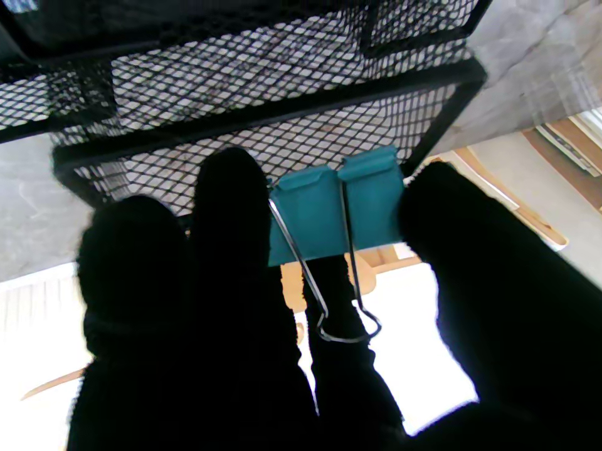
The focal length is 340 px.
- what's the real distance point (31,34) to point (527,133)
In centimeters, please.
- 43.6 cm
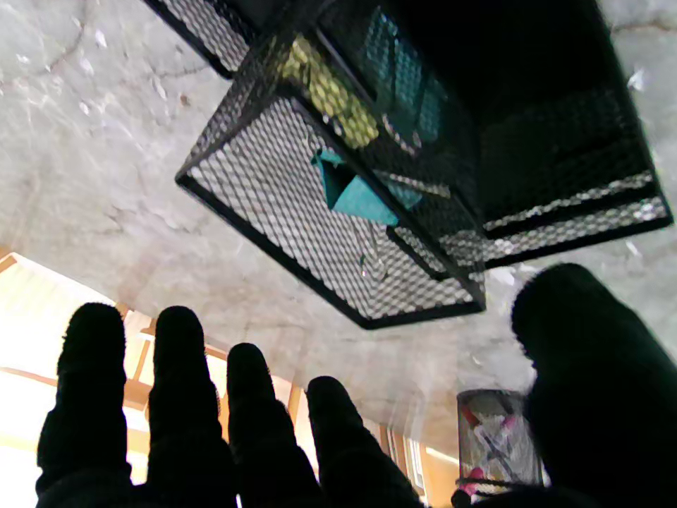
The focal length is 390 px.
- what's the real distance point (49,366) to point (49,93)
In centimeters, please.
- 29.3 cm
